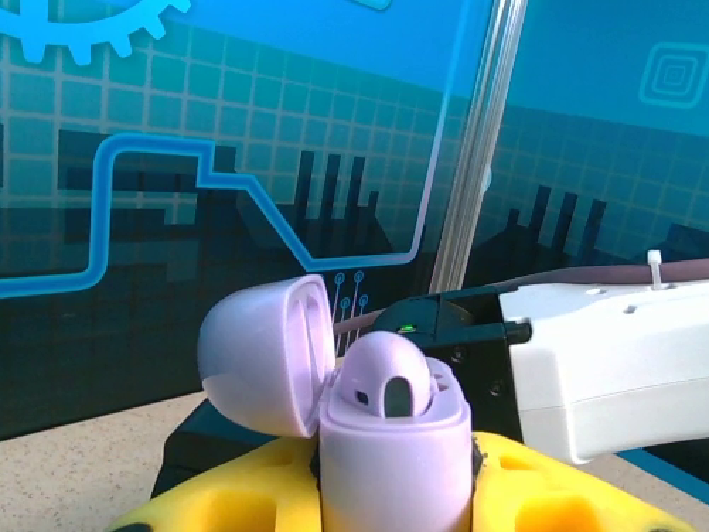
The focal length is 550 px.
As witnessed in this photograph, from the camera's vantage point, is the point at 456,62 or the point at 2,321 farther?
the point at 456,62

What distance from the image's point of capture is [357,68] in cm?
68.3

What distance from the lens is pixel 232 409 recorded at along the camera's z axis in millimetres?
73

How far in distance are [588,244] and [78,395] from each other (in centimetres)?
65.5

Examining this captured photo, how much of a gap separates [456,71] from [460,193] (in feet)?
0.611

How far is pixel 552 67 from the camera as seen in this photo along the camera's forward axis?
0.776m

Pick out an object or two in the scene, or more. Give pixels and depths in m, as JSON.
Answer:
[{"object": "open purple case", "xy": [394, 486], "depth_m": 0.063}]

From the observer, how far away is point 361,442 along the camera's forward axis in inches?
2.51

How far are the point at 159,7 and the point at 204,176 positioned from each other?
0.164 m

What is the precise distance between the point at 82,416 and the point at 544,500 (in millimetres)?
613

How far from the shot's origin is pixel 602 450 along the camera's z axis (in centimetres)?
18.4

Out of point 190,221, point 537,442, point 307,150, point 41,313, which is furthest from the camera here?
point 307,150

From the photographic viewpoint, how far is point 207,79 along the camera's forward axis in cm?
56.4

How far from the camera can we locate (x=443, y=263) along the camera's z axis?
90.6 cm

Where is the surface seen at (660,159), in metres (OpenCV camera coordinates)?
(0.392, -0.137, 0.679)

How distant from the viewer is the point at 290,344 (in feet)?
0.229

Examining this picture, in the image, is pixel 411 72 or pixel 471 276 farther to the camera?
pixel 471 276

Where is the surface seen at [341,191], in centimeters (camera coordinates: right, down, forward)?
(-1.6, -9.8, 73.0)
